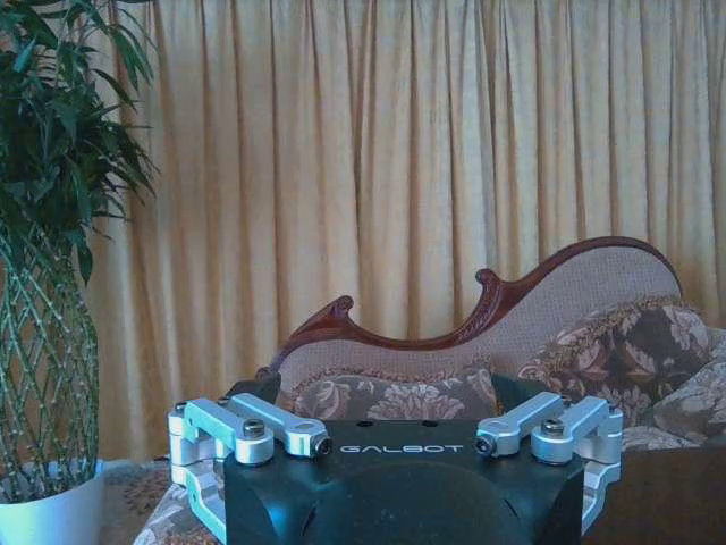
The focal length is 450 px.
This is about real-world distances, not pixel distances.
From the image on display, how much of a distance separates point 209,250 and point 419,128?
1.192 m

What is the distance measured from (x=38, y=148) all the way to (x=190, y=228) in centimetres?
81.1

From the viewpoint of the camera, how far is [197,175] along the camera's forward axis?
2.143 m

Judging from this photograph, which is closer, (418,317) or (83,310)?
(83,310)

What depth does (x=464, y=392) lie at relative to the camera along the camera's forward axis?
1493 millimetres

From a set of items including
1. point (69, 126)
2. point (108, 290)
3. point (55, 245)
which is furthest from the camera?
point (108, 290)

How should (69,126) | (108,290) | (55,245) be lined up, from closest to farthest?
(69,126)
(55,245)
(108,290)

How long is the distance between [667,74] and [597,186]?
69.0 cm

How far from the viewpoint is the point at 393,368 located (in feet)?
5.292

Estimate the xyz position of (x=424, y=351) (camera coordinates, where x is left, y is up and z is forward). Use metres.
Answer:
(-0.226, -0.280, 1.696)

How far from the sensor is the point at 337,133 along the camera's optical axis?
7.137 feet

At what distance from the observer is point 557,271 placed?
1.754 meters

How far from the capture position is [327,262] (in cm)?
223.6

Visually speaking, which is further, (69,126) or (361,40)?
(361,40)

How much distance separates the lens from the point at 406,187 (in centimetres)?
222.7

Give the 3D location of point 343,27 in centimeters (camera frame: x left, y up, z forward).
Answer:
(10.6, 120.6, 215.2)

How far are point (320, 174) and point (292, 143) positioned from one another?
0.201 metres

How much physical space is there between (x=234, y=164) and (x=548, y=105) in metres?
1.613

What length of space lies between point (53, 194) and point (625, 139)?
255.6 centimetres

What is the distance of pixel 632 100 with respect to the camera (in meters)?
2.300

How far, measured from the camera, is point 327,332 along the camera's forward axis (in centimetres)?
168.6

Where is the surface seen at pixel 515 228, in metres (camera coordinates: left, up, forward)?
(-0.774, 0.250, 2.301)
